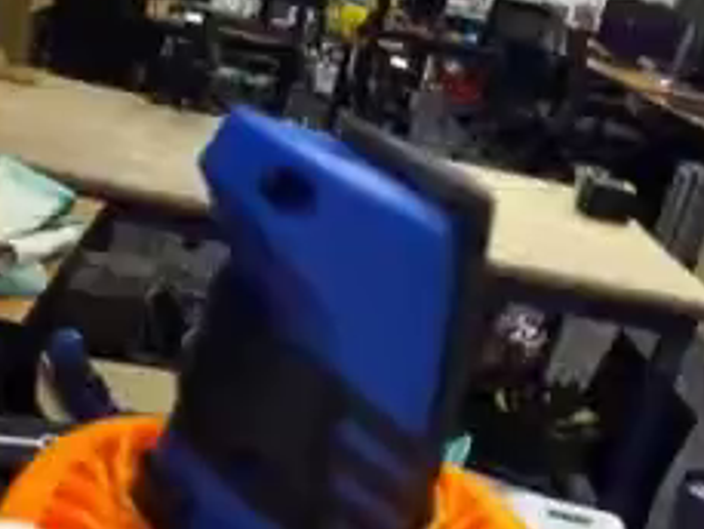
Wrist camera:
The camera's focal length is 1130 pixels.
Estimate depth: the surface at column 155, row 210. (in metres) 2.29 metres
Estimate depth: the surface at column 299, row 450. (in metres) 0.16 metres
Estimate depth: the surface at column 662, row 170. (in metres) 5.89 metres
